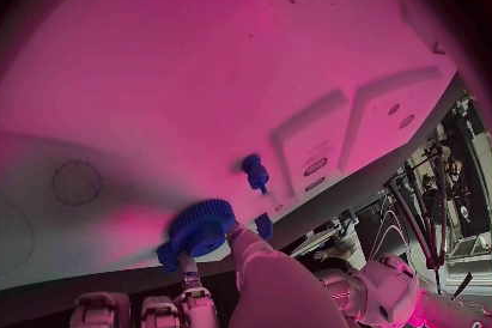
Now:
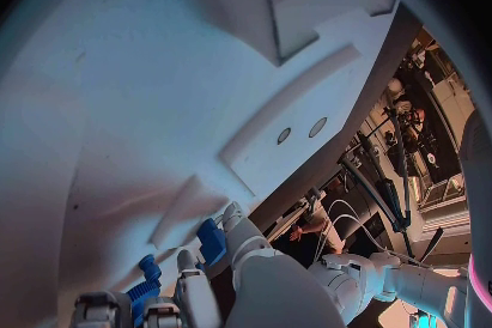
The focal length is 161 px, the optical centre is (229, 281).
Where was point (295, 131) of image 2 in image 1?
[396, 112]
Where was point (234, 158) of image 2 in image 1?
[366, 100]
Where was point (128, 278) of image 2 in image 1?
[223, 174]
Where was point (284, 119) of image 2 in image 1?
[399, 93]
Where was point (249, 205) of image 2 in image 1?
[331, 176]
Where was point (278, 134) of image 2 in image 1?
[390, 105]
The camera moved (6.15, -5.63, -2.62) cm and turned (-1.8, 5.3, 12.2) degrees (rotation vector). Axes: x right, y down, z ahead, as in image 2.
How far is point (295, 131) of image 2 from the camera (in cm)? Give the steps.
In image 1: (396, 112)
Lens distortion: too large to triangulate
Estimated depth ≈ 9.7 cm
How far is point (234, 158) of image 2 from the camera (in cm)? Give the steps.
In image 1: (366, 100)
Lens distortion: too large to triangulate
Estimated depth ≈ 8.8 cm
